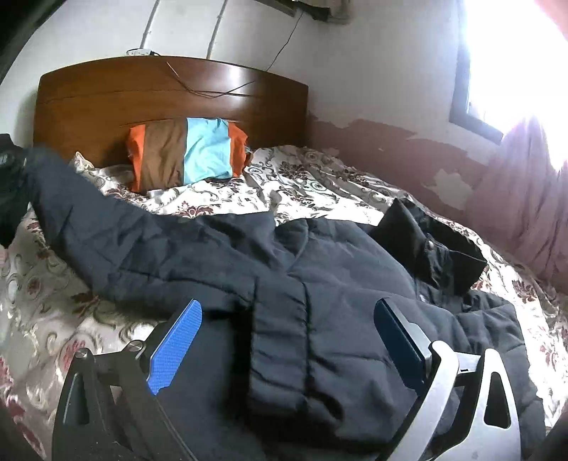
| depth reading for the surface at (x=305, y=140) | 1323 mm |
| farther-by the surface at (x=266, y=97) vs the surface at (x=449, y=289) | 668 mm |
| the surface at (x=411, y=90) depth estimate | 796 mm |
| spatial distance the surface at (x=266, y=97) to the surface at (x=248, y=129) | 218 mm |
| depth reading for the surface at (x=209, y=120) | 763 mm |
